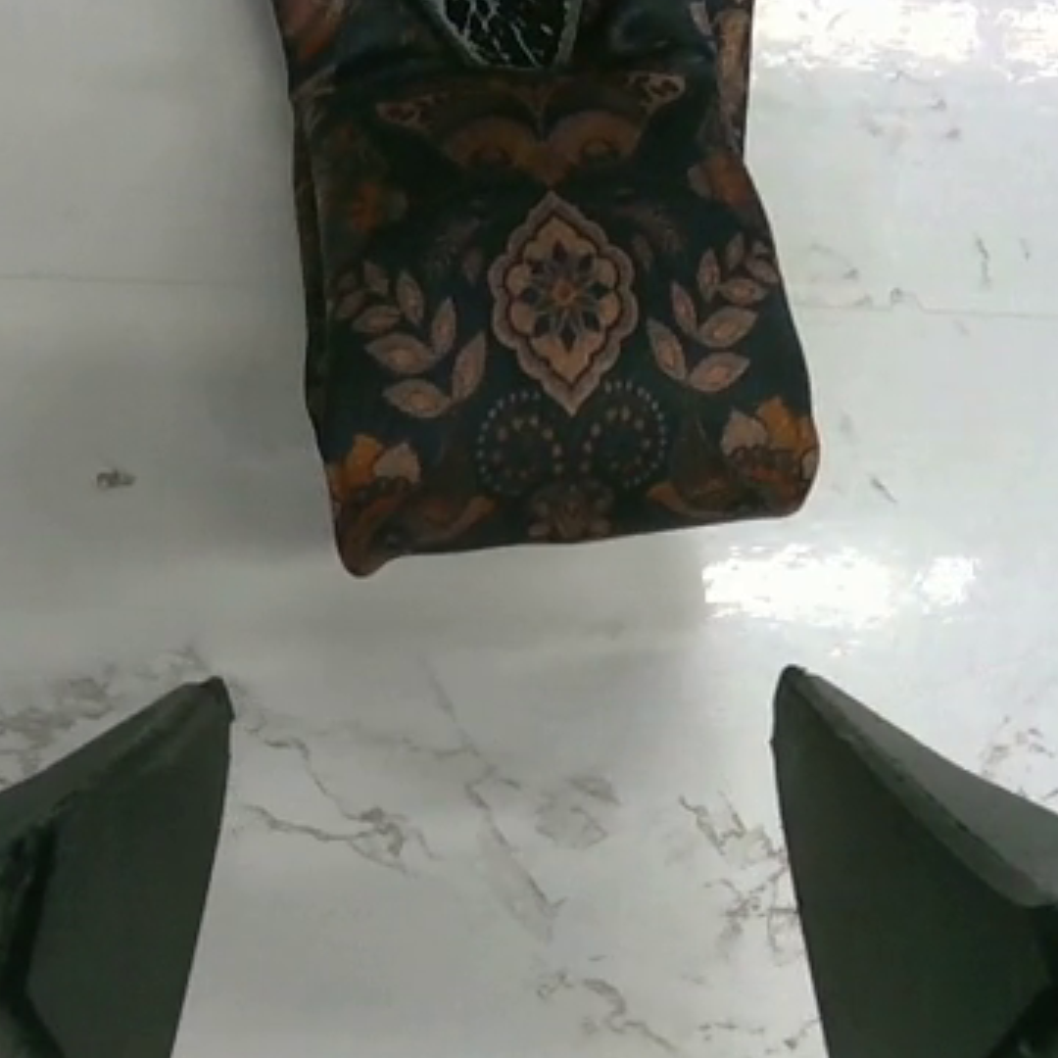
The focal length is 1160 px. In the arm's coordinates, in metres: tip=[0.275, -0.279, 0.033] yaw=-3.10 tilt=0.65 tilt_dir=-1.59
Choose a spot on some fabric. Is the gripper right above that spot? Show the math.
Fabric: pixel (556, 354)
Going straight down, the gripper lands at: (492, 650)
Offset right in the picture: about 0.006 m
Offset up in the picture: about 0.046 m
Picture right, in the arm's axes = (cos(yaw), sin(yaw)) = (cos(-3.10), sin(-3.10)) = (-0.999, -0.042)
Picture up, in the arm's axes = (-sin(yaw), cos(yaw)) = (0.042, -0.999)
Move = offset right * picture right + offset up * picture up = 0.006 * (-0.999, -0.042) + 0.046 * (0.042, -0.999) = (-0.004, -0.046) m
Goal = tip + move = (0.275, -0.279) + (-0.004, -0.046) = (0.271, -0.325) m
Length of the move = sqrt((-0.004)^2 + (-0.046)^2) = 0.046 m
Lined up (within 0.02 m)? 0.046 >= 0.02, so no
